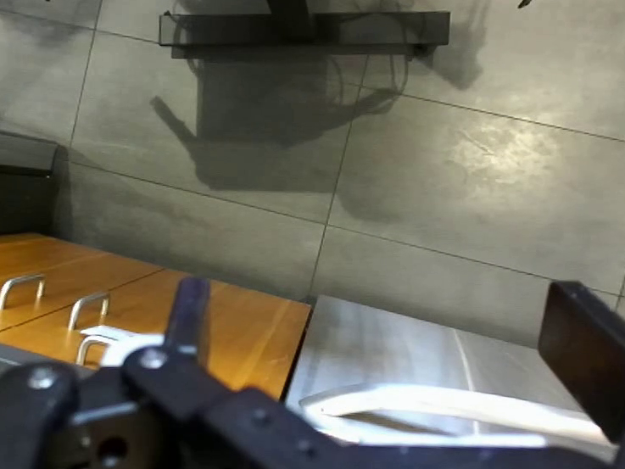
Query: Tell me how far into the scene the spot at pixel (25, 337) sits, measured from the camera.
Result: I'd say 0.62 m.
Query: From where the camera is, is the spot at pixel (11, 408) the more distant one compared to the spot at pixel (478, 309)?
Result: no
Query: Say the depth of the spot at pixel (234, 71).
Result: Roughly 1.24 m.
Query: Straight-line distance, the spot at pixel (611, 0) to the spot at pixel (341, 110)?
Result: approx 0.54 m
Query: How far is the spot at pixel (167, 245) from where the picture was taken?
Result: Its depth is about 1.27 m.
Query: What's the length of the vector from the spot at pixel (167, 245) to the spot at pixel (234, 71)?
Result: Approximately 0.38 m.
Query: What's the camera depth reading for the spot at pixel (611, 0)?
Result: I'd estimate 1.23 m.
